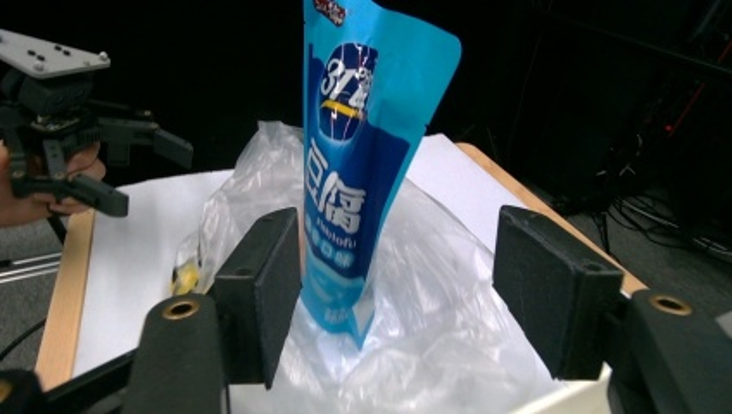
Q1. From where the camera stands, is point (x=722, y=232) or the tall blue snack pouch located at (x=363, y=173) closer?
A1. The tall blue snack pouch located at (x=363, y=173)

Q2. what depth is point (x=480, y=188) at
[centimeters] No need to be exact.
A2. 52 centimeters

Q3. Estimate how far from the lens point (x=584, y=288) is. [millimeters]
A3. 69 millimeters

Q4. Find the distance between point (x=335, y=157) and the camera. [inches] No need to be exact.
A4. 10 inches

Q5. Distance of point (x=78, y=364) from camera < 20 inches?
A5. Yep

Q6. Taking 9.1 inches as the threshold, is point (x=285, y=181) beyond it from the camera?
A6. Yep

